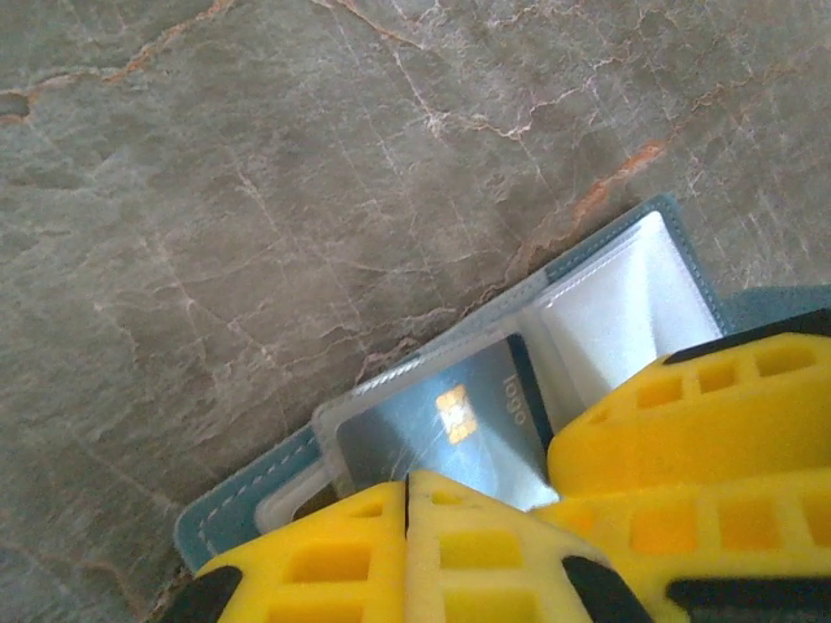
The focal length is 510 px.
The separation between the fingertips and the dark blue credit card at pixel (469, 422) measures 1.1 inches.
